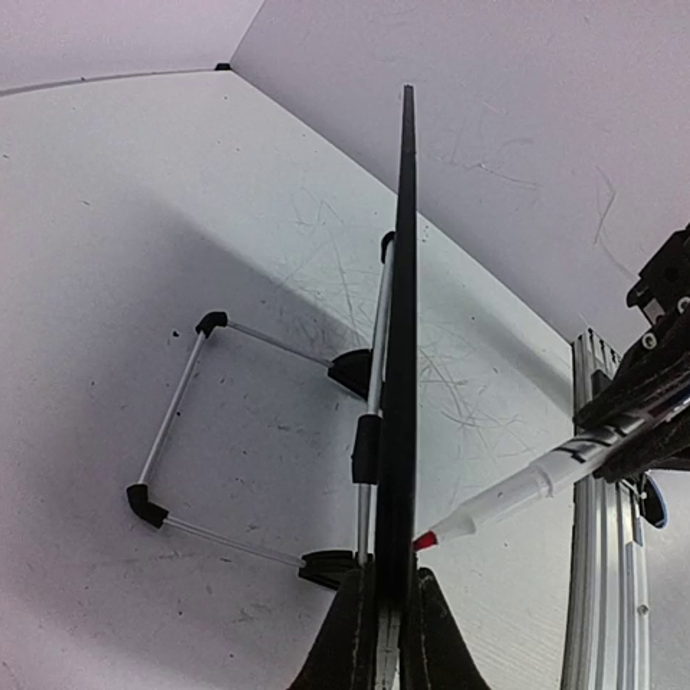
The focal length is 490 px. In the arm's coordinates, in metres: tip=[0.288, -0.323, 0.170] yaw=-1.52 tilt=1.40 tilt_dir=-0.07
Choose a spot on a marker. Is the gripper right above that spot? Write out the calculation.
Marker: at (582, 453)
Going straight down, the gripper lands at: (199, 680)
Offset right in the picture ≈ 0.035 m
Offset up in the picture ≈ 0.029 m
Picture right, in the arm's axes = (cos(yaw), sin(yaw)) = (cos(-1.52), sin(-1.52)) = (0.051, -0.999)
Picture up, in the arm's axes = (-sin(yaw), cos(yaw)) = (0.999, 0.051)
Move = offset right × picture right + offset up × picture up = 0.035 × (0.051, -0.999) + 0.029 × (0.999, 0.051) = (0.031, -0.033) m
Goal = tip + move = (0.288, -0.323) + (0.031, -0.033) = (0.319, -0.356) m
Distance to move = √(0.031² + (-0.033)²) = 0.045 m
Lined up (within 0.02 m)? 0.045 ≥ 0.02, so no
